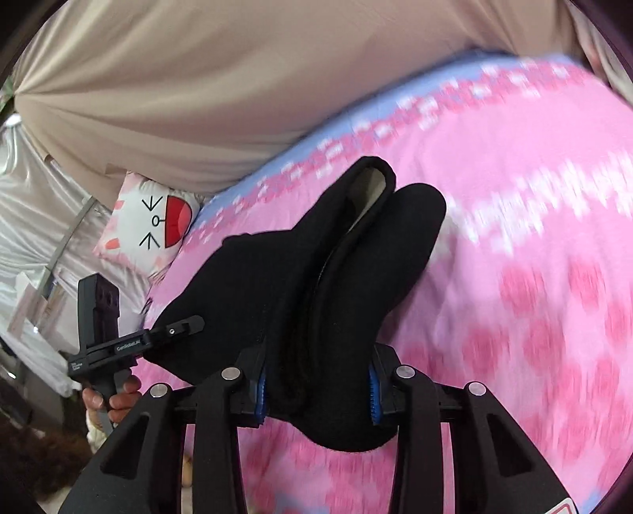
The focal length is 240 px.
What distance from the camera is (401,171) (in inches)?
10.75

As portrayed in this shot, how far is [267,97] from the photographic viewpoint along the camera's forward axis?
1.269 ft

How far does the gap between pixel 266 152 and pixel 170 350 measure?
53.0cm

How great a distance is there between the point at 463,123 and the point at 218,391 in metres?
0.366

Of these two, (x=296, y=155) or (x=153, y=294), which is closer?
(x=296, y=155)

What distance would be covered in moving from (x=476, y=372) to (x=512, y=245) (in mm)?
98

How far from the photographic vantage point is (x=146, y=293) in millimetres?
767

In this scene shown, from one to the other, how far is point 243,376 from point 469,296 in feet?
0.502

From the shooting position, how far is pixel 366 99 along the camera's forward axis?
1.398 feet

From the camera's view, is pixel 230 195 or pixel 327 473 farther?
pixel 230 195

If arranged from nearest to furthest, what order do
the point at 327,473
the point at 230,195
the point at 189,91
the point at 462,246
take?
the point at 327,473, the point at 462,246, the point at 189,91, the point at 230,195

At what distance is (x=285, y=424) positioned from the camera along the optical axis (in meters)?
0.180

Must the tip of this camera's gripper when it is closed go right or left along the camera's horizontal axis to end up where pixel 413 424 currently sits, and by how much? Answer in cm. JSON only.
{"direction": "right", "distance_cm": 2.5}

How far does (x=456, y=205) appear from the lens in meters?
0.195

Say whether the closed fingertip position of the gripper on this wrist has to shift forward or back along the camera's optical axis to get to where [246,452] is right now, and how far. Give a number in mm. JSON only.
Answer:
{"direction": "forward", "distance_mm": 49}

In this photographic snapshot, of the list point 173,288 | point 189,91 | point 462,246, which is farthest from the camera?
point 173,288

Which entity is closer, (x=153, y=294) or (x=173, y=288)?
(x=173, y=288)

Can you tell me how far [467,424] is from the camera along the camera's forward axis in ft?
0.178

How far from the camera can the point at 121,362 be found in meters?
0.158

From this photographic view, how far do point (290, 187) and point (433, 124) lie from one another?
0.279 m

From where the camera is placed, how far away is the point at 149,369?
1.407 ft

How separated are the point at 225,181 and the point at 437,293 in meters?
0.698

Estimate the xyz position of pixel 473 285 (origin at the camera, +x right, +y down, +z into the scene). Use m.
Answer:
(0.113, 0.015, 0.151)

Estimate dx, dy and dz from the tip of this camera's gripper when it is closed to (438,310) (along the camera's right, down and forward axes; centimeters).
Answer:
(8.7, -0.3, 3.1)

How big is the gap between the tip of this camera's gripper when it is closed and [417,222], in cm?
8.7

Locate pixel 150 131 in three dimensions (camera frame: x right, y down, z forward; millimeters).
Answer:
(-447, -354, 467)

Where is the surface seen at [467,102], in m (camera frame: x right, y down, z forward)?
(0.227, -0.245, 0.256)
